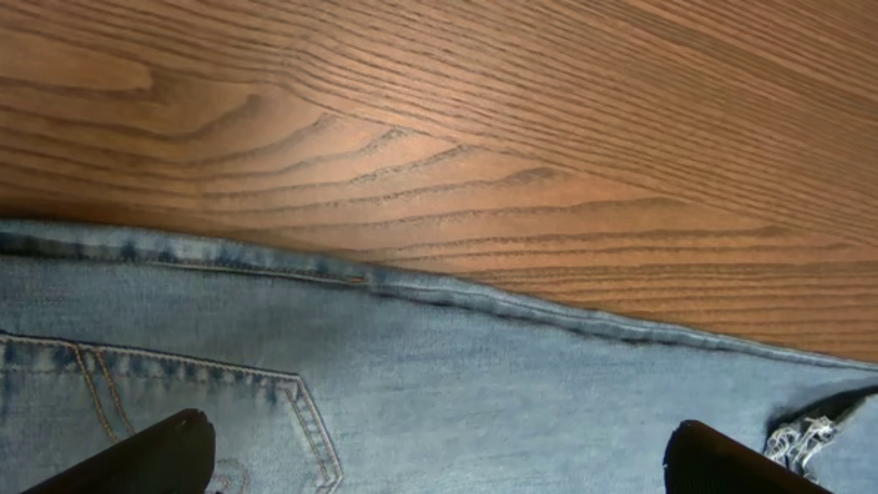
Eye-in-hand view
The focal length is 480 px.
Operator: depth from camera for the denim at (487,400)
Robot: 268 millimeters
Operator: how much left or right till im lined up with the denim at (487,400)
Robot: Right by 25 millimeters
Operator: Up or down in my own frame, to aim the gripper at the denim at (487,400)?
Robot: Down
